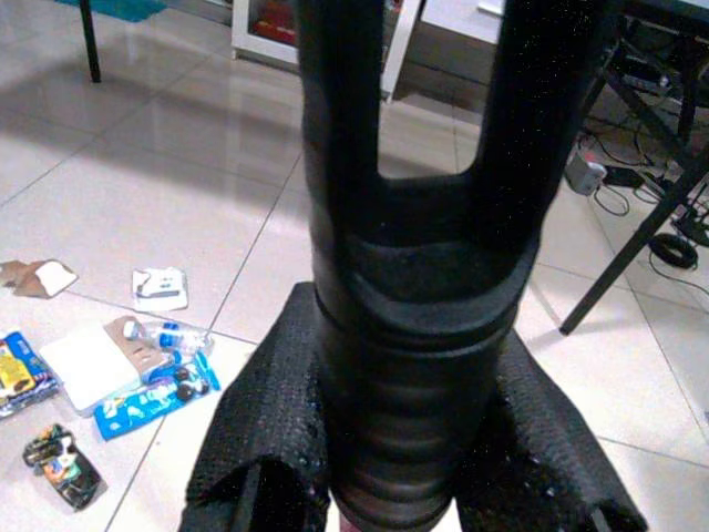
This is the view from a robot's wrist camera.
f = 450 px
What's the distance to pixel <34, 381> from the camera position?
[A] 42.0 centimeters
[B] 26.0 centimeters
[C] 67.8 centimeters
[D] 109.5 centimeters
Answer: C
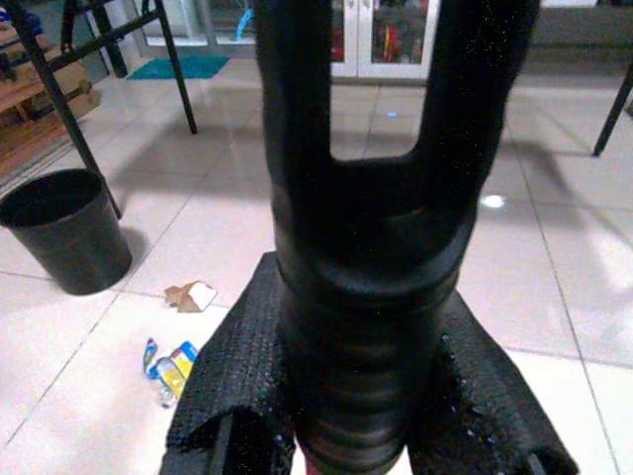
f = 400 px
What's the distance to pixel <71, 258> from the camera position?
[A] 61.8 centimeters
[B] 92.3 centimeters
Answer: B
